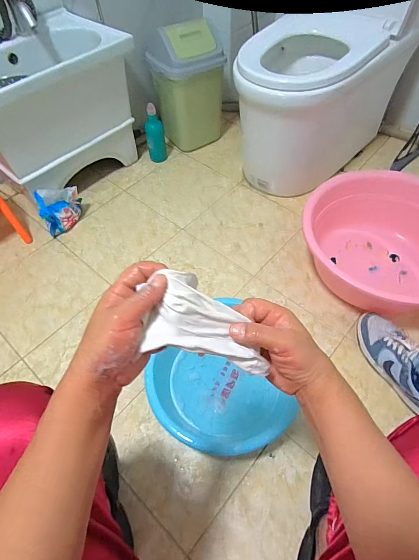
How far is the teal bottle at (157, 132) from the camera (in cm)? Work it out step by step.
Endpoints: (149, 102), (159, 162)
Real size ≈ 23.8 cm
Apparent size = sqrt((159 - 149)^2 + (162 - 102)^2) = 61 px
Focal length ≈ 340 px
Depth = focal length * real size / apparent size = 340 * 23.8 / 61 = 132.7 cm
